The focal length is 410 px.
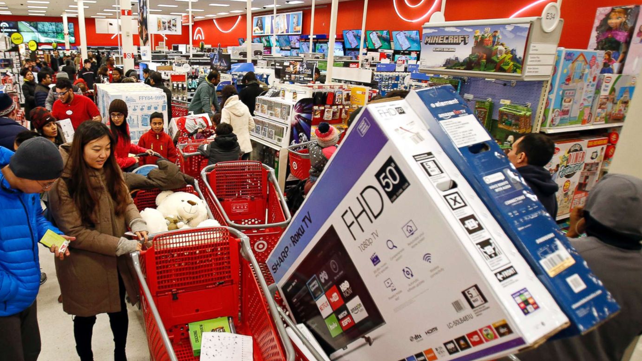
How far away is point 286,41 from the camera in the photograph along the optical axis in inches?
934

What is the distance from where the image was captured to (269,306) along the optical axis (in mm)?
1876

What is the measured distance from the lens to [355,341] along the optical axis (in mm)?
1440

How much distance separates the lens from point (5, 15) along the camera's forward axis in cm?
3294

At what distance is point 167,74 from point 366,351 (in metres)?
11.2

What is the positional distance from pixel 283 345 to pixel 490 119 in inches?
141

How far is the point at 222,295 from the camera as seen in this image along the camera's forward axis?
2.32 meters

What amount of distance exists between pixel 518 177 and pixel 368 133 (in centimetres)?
48

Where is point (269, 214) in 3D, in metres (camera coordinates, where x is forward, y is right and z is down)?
(3.77, -0.48, 0.31)

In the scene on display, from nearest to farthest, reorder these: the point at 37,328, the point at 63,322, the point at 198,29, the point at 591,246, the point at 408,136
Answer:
the point at 408,136
the point at 591,246
the point at 37,328
the point at 63,322
the point at 198,29

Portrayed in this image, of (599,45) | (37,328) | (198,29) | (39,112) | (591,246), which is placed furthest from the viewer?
(198,29)

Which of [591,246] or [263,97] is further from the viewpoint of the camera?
[263,97]

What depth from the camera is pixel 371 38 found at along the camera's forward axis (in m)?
18.7

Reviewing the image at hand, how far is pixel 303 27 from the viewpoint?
77.0ft

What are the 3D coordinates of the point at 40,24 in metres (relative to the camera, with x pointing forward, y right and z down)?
(34.77, -24.15, -13.43)

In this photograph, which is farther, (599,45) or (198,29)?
(198,29)

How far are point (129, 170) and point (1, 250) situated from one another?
2006 mm

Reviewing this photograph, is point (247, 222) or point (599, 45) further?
point (599, 45)

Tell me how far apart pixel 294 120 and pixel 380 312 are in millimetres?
4183

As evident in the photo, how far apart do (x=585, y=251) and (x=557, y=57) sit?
3.14 meters

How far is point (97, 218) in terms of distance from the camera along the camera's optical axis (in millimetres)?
2311

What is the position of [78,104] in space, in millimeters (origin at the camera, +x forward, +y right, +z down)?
(5335, -3200, -1002)

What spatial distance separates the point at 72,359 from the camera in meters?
2.89
